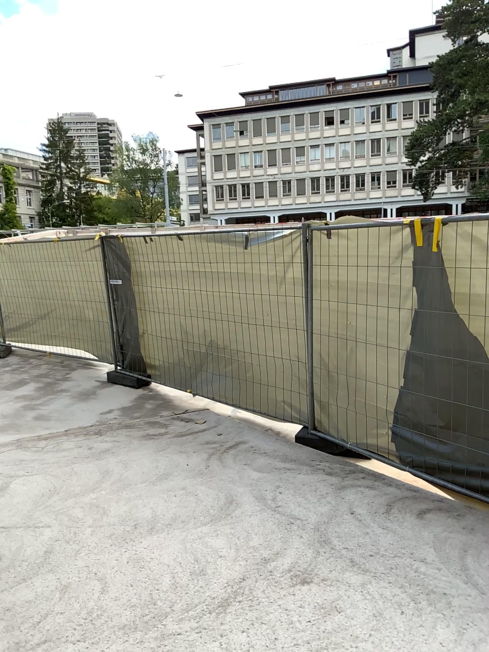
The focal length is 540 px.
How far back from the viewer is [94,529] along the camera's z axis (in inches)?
128

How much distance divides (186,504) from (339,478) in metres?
1.10

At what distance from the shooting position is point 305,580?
2.62m

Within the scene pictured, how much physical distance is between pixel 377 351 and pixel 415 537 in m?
1.66

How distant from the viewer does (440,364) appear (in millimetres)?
3719

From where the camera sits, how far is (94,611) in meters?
2.46

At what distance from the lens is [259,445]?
15.4 ft

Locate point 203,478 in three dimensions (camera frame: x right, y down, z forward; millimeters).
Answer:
(-306, 1134, 3979)

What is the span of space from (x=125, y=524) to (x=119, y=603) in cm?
81

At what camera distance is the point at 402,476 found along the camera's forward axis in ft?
12.8

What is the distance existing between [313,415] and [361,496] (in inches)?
55.8

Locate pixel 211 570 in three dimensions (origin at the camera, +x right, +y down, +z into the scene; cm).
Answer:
(-17, 125, 274)

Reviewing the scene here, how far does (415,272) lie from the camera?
375 centimetres

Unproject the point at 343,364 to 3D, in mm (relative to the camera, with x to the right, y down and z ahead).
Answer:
(836, 341, 4613)

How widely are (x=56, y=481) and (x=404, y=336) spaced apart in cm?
286

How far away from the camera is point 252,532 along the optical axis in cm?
312

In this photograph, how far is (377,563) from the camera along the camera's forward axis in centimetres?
274
